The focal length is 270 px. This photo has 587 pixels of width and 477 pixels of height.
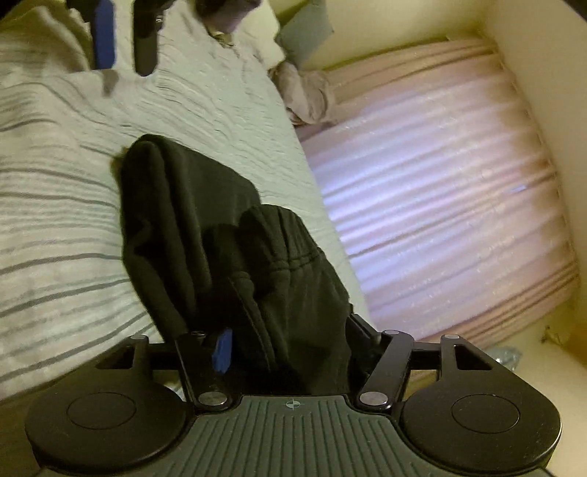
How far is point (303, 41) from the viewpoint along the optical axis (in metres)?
1.179

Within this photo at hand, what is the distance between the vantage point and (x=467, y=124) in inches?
62.56

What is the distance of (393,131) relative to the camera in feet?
5.637

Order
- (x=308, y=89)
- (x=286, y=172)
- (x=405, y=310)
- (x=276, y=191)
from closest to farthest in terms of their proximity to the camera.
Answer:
(x=276, y=191), (x=286, y=172), (x=308, y=89), (x=405, y=310)

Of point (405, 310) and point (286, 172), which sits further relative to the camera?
point (405, 310)

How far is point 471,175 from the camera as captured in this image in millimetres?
1664

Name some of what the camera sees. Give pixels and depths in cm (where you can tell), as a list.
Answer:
- striped bedspread [55,205]
- black garment [228,235]
- crumpled grey cloth [308,91]: 160.1 cm

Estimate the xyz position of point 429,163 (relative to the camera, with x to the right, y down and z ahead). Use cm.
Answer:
(97.1, -65.7, 171.4)

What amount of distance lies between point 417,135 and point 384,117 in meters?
0.272

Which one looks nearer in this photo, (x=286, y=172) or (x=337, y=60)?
(x=286, y=172)

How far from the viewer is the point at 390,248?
186.8 centimetres

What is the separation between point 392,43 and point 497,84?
3.091 ft

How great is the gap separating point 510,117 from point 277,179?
2244mm

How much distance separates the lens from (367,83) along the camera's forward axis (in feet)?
5.513

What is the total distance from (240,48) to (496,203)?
2010 mm

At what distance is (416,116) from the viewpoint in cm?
166.3

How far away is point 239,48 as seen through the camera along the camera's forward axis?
64.8cm

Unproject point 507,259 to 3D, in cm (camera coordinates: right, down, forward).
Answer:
(171.3, 3.9, 170.2)
